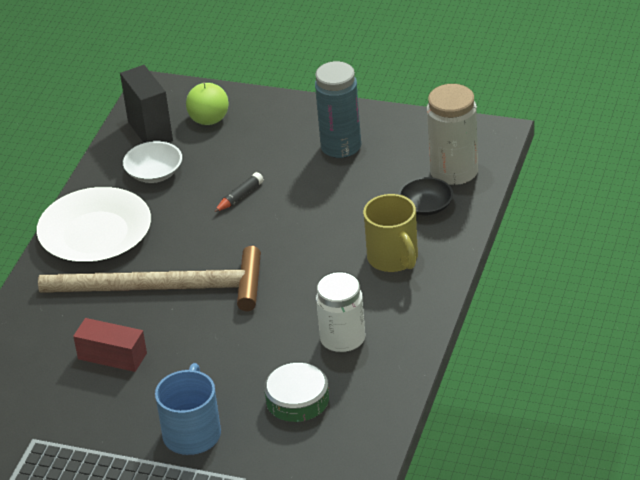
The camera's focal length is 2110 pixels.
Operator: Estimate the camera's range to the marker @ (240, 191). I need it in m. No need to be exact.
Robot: about 3.2 m
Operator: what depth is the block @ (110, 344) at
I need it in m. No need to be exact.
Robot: about 2.9 m
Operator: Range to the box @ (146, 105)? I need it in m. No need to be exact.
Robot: about 3.2 m
